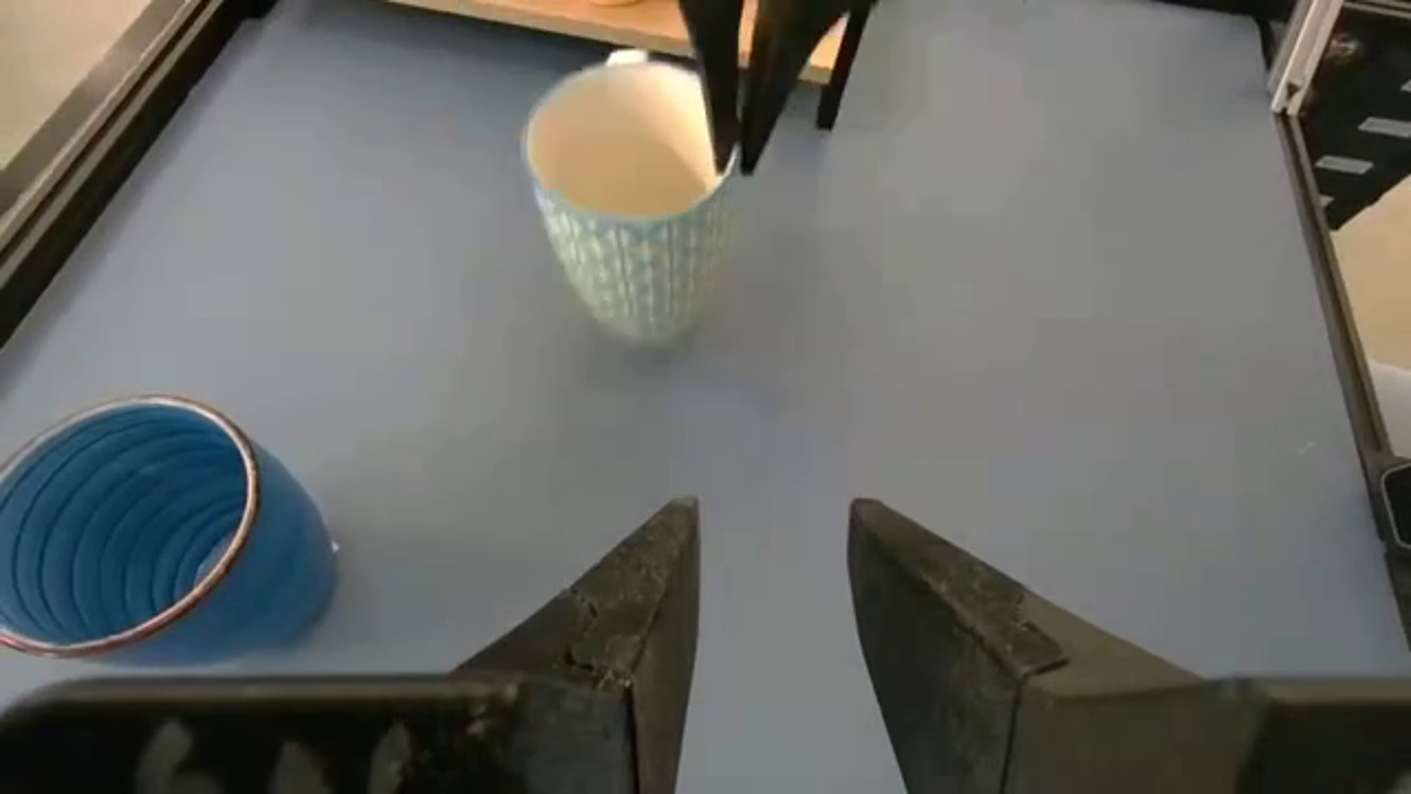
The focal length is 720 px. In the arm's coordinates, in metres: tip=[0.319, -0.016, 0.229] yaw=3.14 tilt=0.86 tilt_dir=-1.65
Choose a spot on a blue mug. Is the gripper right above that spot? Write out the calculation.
Blue mug: at (133, 530)
Spot straight below the gripper: (692, 703)
Error right in the image ~ -0.222 m
Error up in the image ~ 0.056 m
Image right, in the arm's axes = (cos(yaw), sin(yaw)) = (cos(3.14), sin(3.14)) = (-1.000, 0.002)
Image up, in the arm's axes = (-sin(yaw), cos(yaw)) = (-0.002, -1.000)
Move = error right * image right + error up * image up = -0.222 * (-1.000, 0.002) + 0.056 * (-0.002, -1.000) = (0.222, -0.056) m
New position = tip + move = (0.319, -0.016) + (0.222, -0.056) = (0.541, -0.072) m
Distance to move = sqrt(0.222**2 + (-0.056)**2) = 0.229 m
Lined up (within 0.02 m)? 0.229 >= 0.02, so no
